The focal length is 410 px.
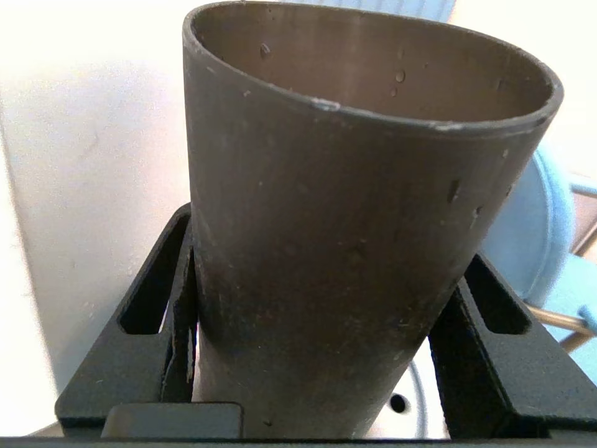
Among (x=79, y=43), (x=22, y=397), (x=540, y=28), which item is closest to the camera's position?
(x=79, y=43)

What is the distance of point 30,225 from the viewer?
0.362 ft

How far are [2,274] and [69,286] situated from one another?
2.3cm

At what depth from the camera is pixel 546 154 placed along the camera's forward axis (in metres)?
0.574

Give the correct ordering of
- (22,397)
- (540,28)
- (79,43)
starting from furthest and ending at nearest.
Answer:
(540,28) > (22,397) > (79,43)

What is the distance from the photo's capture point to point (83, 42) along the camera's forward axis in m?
0.101

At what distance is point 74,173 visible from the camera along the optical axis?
0.114 meters

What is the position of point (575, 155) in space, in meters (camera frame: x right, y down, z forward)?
(0.696, -0.172, 1.066)

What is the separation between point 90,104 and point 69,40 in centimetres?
1.8

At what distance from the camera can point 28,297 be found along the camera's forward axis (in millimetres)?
120

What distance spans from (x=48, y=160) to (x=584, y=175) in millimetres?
1271

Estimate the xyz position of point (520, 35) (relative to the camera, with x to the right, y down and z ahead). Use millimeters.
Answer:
(500, -427, 950)

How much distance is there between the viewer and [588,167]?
3.527 feet

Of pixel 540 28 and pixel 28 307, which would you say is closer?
pixel 28 307

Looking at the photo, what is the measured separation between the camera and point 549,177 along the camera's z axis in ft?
1.820

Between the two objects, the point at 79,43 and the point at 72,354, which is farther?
the point at 72,354

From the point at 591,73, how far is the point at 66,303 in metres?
1.180

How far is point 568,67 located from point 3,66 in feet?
3.825

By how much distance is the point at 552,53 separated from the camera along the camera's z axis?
3.149 ft

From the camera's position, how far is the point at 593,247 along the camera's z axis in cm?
117.4

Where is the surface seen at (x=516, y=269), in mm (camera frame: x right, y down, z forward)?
(317, 66, 611)

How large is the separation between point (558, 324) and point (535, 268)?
96 mm

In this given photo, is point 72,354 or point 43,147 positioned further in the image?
point 72,354
